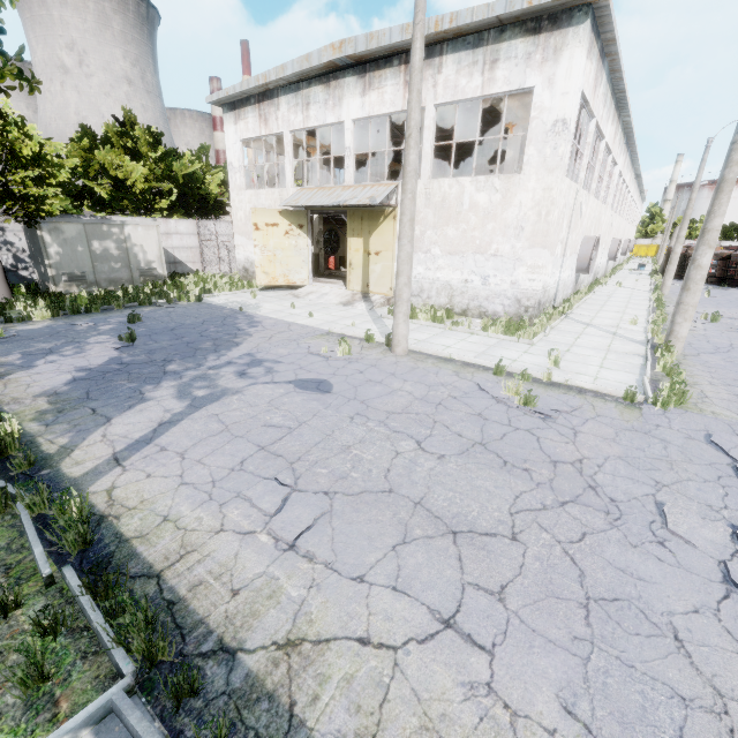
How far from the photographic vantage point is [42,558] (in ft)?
12.0

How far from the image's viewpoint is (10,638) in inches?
121

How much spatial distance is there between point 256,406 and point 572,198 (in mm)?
15356

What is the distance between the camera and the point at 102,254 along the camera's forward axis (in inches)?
735

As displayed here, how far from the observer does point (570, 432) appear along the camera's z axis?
21.7 feet

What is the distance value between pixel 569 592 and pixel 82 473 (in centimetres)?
620

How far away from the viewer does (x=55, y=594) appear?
11.3 ft

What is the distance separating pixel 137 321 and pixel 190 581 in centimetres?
1230

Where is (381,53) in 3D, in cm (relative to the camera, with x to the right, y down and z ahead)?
(49, -1279, 1496)

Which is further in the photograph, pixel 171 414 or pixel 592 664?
pixel 171 414

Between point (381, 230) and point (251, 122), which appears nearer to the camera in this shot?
point (381, 230)

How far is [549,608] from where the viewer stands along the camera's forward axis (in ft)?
11.4

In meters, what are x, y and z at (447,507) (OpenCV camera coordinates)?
(1.01, 1.77, 4.71)

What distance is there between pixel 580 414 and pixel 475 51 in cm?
1344

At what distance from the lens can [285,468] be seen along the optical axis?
5.38 meters

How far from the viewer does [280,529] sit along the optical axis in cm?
423

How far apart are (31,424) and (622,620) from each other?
873 centimetres

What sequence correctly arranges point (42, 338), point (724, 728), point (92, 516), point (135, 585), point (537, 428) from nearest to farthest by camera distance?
point (724, 728) < point (135, 585) < point (92, 516) < point (537, 428) < point (42, 338)

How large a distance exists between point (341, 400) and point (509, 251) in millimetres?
10226

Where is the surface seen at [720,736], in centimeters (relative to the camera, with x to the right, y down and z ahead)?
(248, 260, 261)

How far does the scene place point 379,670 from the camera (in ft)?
9.63

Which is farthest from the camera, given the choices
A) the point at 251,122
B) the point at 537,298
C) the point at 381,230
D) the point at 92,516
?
the point at 251,122

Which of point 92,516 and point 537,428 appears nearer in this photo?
point 92,516
